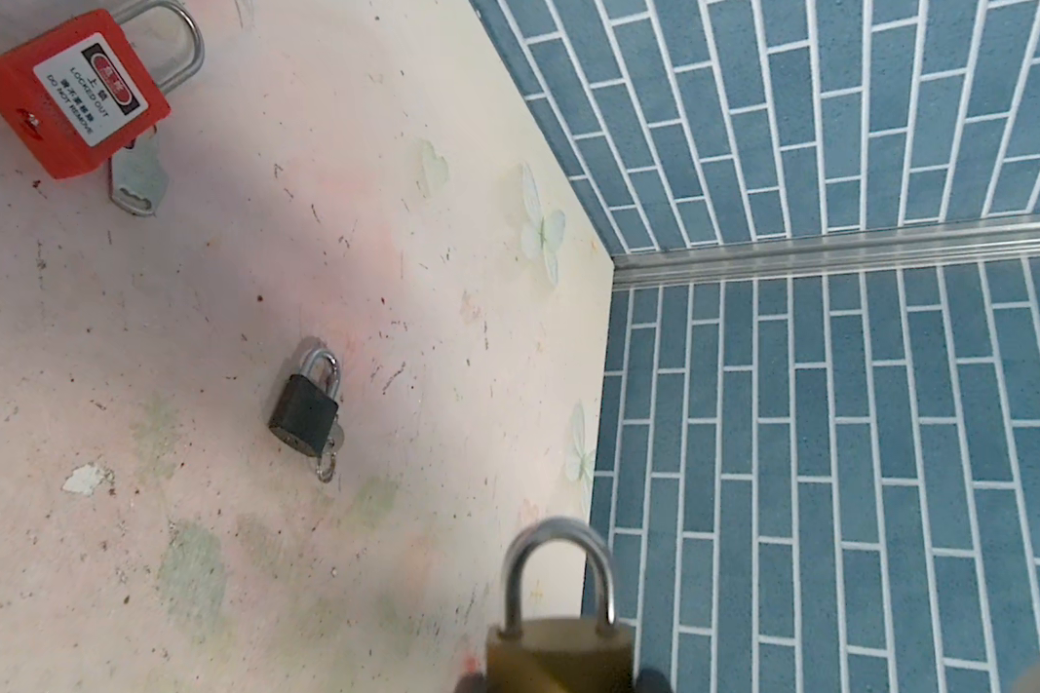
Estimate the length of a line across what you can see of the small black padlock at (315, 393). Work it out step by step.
Physical size ≈ 5.4 cm
Opposite edges: (291, 446), (334, 355)
Size in the image = √((334 − 291)² + (446 − 355)²) = 101 px
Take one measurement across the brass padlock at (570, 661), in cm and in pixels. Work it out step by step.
Physical size ≈ 2.0 cm
Opposite edges: (486, 661), (633, 661)
Size in the image = 633 − 486 = 147 px
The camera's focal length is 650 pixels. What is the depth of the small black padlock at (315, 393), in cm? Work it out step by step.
Distance from the camera = focal length × physical size ÷ size in the image = 650 × 5.4 ÷ 101 = 34.8 cm
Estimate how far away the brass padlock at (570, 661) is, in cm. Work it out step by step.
Distance from the camera = focal length × physical size ÷ size in the image = 650 × 2.0 ÷ 147 = 8.8 cm
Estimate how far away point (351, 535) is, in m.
0.37
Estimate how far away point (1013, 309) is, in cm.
71.0
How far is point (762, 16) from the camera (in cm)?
54.4
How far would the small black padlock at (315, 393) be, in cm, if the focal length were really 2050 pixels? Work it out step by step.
Distance from the camera = focal length × physical size ÷ size in the image = 2050 × 5.4 ÷ 101 = 109.6 cm
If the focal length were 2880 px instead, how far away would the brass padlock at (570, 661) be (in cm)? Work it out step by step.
Distance from the camera = focal length × physical size ÷ size in the image = 2880 × 2.0 ÷ 147 = 39.2 cm
